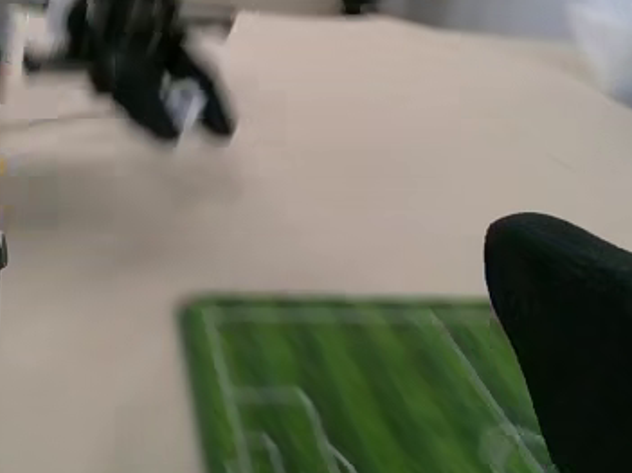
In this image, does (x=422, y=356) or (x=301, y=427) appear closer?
(x=301, y=427)

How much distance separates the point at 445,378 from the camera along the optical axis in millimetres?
305

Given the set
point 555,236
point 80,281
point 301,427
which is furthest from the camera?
point 80,281

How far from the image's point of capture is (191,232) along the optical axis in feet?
1.185

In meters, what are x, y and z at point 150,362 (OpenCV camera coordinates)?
(-0.065, 0.049, 0.273)

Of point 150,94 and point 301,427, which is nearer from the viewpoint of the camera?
point 301,427

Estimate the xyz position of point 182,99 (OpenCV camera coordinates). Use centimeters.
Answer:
(-7.6, -7.8, 39.5)

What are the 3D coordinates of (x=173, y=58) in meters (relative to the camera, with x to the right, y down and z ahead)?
(-0.079, -0.098, 0.381)

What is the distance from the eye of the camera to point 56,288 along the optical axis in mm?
299

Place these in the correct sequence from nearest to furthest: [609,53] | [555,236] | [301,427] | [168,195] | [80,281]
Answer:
1. [555,236]
2. [301,427]
3. [80,281]
4. [168,195]
5. [609,53]

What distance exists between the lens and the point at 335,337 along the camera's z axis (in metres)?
0.313

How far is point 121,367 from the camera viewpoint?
267 mm

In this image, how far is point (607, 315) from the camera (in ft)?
0.254

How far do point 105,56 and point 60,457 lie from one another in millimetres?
198

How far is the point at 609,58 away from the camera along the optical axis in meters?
0.793

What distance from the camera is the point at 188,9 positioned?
38.4 cm

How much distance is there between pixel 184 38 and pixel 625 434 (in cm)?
34.8

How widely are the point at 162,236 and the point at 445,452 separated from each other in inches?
6.66

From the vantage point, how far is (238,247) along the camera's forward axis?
36.0cm

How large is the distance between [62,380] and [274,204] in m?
0.183

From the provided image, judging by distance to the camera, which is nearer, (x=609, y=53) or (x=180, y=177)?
(x=180, y=177)

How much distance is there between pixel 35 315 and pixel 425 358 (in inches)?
6.49
